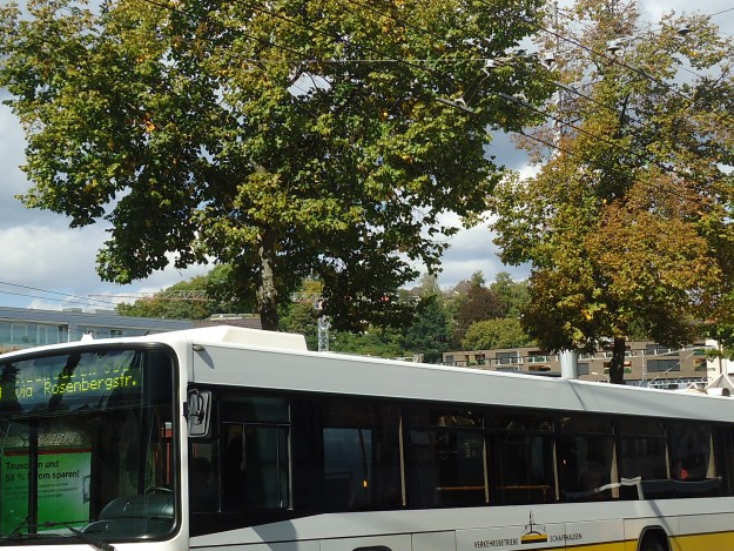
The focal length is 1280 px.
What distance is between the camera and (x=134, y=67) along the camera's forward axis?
19.8 m

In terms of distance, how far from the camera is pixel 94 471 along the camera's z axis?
10.8 meters

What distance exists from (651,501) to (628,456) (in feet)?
2.83

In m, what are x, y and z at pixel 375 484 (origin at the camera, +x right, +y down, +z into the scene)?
(0.08, 2.06, 12.59)

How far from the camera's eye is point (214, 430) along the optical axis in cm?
1087

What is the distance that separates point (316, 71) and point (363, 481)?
9.21 metres

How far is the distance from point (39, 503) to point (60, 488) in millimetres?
255

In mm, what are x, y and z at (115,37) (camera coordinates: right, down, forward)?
(-3992, -3798, 20554)

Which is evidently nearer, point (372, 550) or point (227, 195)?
point (372, 550)

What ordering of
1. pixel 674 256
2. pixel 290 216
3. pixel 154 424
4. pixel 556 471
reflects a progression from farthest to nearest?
pixel 674 256 > pixel 290 216 > pixel 556 471 > pixel 154 424

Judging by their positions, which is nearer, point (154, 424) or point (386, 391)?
point (154, 424)

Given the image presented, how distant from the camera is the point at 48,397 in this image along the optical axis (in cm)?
1131

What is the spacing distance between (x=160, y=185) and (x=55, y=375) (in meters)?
9.48

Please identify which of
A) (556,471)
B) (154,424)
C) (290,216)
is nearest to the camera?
(154,424)

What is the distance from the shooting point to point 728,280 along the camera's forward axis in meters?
27.7

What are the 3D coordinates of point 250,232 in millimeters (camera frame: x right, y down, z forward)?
(-1803, -678, 19998)

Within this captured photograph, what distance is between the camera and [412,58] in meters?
19.8

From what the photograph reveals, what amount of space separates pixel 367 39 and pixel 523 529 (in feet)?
27.7

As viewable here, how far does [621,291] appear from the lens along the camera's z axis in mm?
24614

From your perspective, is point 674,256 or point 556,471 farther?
point 674,256

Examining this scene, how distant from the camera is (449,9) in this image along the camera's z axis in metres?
19.8

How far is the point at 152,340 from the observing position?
433 inches

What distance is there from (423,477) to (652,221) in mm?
13322
